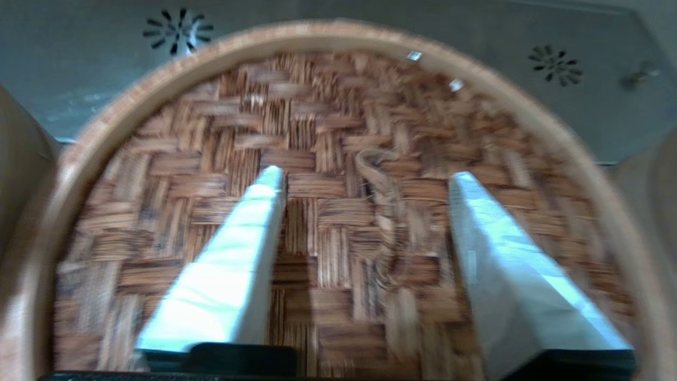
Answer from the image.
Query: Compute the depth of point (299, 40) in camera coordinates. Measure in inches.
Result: 7.3 in
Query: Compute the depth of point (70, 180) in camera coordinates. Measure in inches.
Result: 5.4 in
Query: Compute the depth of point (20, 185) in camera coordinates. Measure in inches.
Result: 5.7 in
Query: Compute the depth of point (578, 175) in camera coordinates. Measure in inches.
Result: 6.9 in
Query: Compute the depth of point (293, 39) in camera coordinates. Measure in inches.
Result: 7.2 in
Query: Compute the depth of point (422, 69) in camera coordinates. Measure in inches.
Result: 7.6 in
